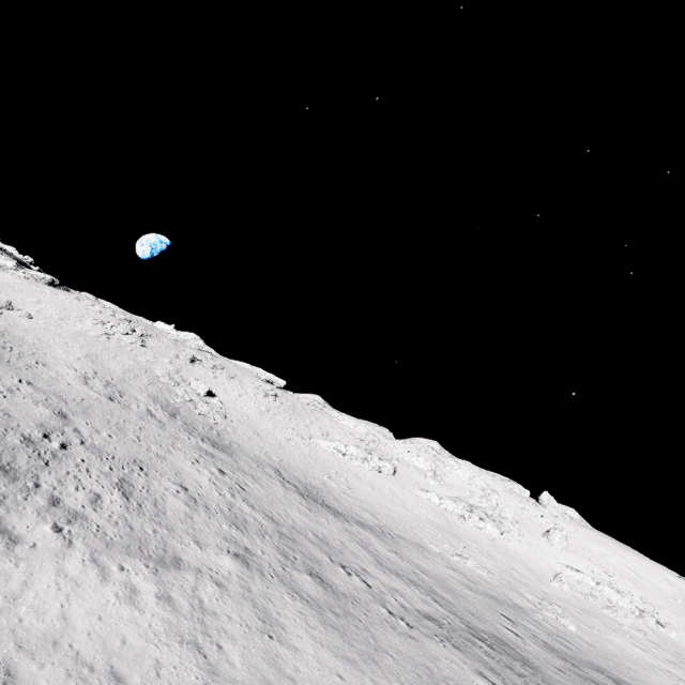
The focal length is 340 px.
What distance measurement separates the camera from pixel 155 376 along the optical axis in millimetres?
39625

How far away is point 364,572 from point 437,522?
86.5 ft

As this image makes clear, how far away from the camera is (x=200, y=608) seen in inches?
442

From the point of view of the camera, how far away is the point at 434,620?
17828 millimetres

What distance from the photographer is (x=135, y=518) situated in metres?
14.4

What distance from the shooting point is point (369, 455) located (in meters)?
50.3

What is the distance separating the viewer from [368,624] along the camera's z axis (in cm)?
1447

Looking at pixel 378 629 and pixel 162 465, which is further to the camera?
pixel 162 465

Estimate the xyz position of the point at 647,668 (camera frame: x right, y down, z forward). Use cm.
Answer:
(2538, 2716, 2855)

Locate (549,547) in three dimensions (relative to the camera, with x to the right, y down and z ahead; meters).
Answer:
(27.70, 27.42, 45.81)

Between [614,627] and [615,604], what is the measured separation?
18.5ft

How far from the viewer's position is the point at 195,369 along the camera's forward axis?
158ft

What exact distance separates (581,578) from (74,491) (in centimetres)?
5171

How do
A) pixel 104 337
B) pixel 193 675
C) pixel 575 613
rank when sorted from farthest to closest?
pixel 104 337 → pixel 575 613 → pixel 193 675

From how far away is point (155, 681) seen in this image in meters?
8.33

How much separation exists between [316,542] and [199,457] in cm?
1055

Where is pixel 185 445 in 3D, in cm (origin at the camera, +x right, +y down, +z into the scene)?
(-1196, 788, 2612)

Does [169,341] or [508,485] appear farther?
[508,485]

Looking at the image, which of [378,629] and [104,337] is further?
[104,337]

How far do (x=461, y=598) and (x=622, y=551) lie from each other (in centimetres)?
4438

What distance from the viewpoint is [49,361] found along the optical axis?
28.7 metres

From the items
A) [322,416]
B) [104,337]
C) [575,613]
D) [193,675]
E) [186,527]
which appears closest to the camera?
[193,675]

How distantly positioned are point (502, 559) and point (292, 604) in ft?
118
